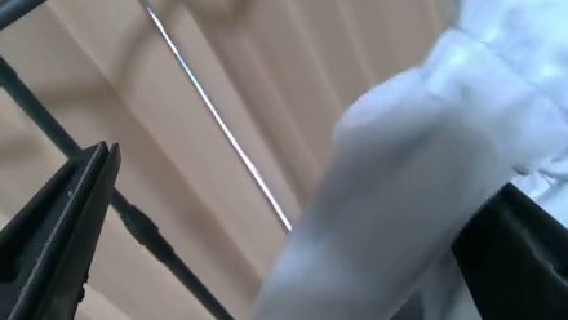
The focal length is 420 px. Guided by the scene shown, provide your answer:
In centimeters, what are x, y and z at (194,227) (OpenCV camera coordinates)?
(-18.3, 13.7, 84.6)

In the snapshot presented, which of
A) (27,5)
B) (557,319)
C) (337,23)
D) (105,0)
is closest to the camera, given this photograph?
(557,319)

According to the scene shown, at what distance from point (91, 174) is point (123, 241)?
2.398 feet

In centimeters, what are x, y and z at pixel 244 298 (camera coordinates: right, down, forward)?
(-9.5, 32.9, 99.9)

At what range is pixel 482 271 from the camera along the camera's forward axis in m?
0.137

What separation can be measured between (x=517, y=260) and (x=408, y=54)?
2.309 feet

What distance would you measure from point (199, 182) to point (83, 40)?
32.2 centimetres

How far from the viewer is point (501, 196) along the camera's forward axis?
0.139m

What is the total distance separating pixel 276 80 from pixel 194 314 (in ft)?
1.942

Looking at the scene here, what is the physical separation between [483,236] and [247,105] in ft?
1.856

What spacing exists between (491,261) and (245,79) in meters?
0.611

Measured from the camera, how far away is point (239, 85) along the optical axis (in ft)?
2.207

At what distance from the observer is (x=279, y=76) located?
2.413ft

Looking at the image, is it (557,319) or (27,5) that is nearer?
(557,319)

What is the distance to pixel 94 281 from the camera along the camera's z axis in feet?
2.638

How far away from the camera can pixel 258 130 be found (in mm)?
705

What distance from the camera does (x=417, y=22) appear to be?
73.8 centimetres

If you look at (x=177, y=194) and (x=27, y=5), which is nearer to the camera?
(x=27, y=5)

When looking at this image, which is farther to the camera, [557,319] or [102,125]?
[102,125]

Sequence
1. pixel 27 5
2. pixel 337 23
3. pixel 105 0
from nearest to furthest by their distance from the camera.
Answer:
pixel 27 5
pixel 105 0
pixel 337 23

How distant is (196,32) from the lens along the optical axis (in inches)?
23.13

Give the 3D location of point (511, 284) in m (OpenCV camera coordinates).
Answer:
(0.062, 0.034, 0.122)

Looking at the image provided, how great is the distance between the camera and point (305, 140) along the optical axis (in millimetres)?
806
